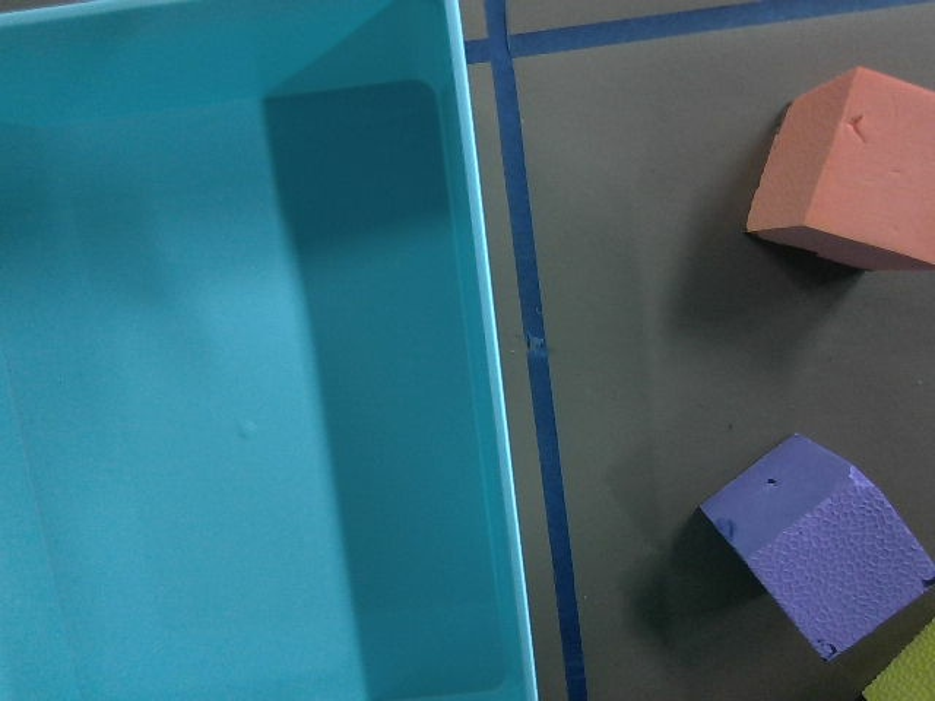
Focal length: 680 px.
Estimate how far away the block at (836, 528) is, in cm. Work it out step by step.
Real size ≈ 6.0 cm
Opposite edges: (766, 586), (880, 493)
Size in the image = √((880 − 766)² + (586 − 493)²) = 147 px
Depth = focal length × real size ÷ size in the image = 680 × 6.0 ÷ 147 = 27.8 cm
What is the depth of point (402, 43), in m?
0.260
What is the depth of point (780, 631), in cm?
34.5
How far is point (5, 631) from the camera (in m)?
0.315
